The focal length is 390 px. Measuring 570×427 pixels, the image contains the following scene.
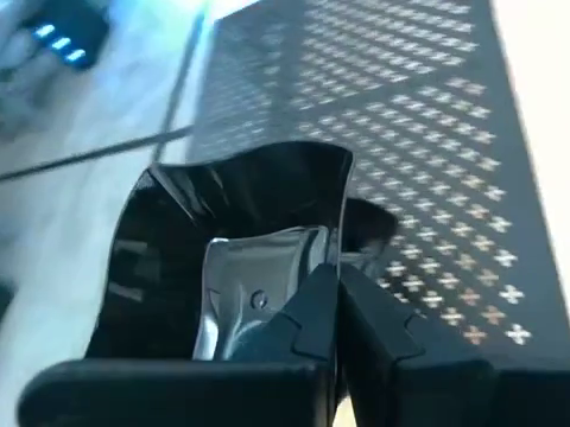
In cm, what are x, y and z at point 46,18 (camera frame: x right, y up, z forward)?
(-173.7, 142.9, 287.9)

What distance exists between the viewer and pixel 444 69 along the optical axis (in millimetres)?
217

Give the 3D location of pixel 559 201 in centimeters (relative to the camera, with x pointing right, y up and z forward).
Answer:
(22.0, 1.0, 29.5)

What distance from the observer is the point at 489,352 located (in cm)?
14.9

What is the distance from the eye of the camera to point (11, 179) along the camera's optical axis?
9.586ft

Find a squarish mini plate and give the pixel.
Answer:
[241,225]

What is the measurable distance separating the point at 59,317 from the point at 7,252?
34.83 inches

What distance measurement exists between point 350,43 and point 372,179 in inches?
4.46

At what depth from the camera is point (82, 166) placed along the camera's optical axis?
8.119ft

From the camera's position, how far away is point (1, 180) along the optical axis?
3006mm

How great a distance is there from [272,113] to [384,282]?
0.152 metres

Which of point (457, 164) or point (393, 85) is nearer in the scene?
point (457, 164)

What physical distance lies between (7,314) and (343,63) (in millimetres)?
2561

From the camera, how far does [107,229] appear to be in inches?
80.95

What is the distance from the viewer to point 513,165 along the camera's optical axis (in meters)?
0.175

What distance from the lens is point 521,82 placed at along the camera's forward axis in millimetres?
353

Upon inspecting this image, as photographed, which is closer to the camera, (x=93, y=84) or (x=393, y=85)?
(x=393, y=85)

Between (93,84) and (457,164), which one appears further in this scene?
(93,84)
